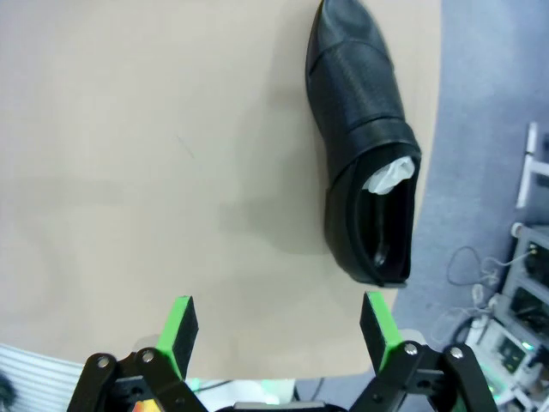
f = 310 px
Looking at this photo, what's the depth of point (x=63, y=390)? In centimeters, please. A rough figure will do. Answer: Somewhere near 50 cm.
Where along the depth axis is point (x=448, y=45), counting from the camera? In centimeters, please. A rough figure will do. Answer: That's 114 cm.
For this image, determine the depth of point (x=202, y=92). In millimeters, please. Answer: Roughly 267 mm from the viewpoint.
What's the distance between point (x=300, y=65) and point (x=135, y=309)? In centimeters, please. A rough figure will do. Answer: I get 31 cm.
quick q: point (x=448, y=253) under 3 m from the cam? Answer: yes
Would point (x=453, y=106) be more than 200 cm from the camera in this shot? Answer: no
